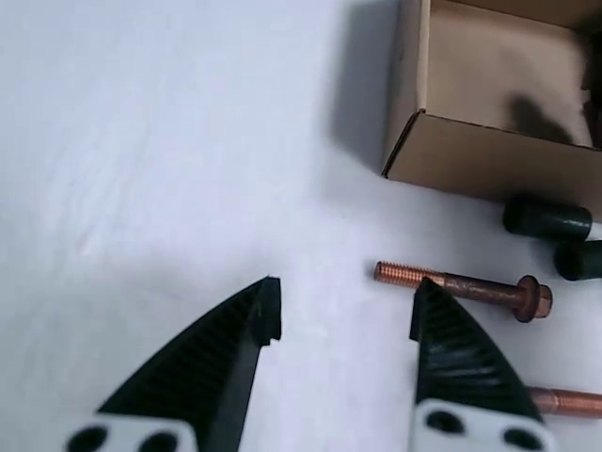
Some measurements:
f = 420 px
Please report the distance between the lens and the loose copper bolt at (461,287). about 18.5 centimeters
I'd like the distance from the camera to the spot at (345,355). about 17.7 centimeters
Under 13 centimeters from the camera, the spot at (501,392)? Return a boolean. true
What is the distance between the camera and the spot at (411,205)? about 21.4 centimeters
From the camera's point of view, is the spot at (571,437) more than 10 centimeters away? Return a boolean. true
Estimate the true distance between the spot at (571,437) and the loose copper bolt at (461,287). about 7.3 centimeters
